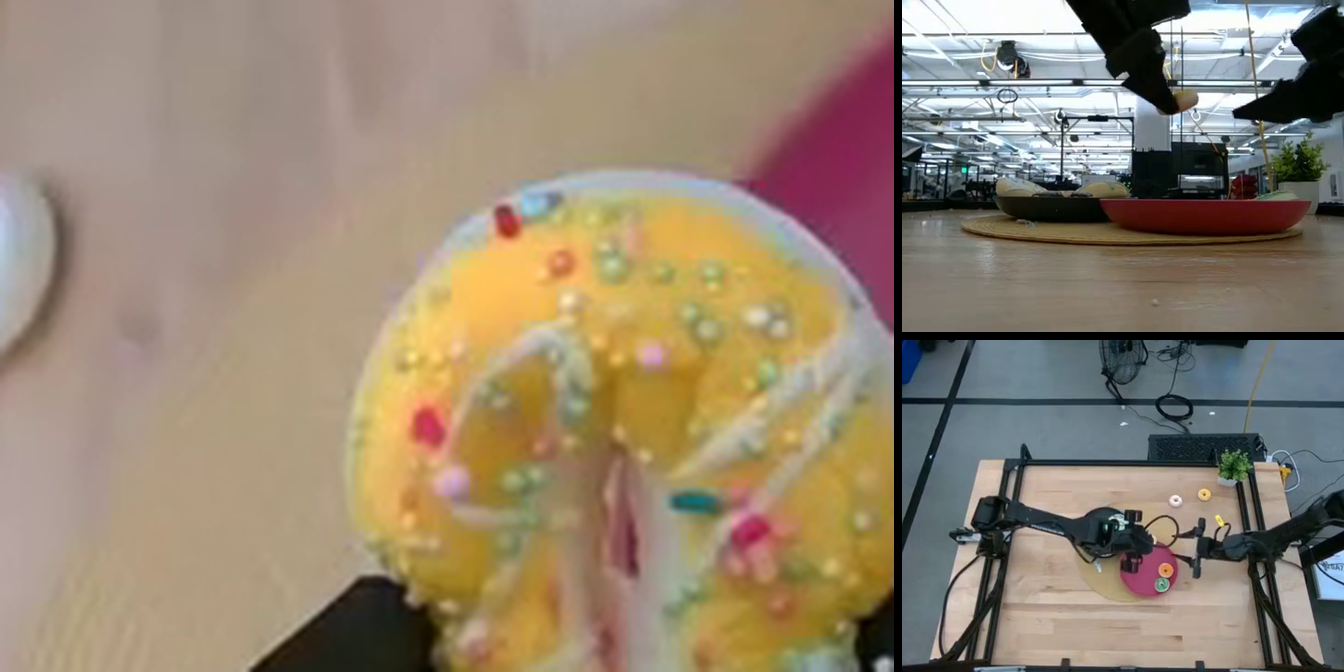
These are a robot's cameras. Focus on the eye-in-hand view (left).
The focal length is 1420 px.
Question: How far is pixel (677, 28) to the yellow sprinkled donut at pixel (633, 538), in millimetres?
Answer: Approximately 201 mm

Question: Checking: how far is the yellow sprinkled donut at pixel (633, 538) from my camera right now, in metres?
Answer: Approximately 0.088 m

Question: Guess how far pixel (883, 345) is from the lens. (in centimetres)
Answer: Approximately 9.0 cm

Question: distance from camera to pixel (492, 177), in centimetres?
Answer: Approximately 28.3 cm

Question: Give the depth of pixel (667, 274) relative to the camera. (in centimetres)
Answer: Approximately 8.8 cm

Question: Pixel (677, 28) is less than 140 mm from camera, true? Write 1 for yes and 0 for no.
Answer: 0

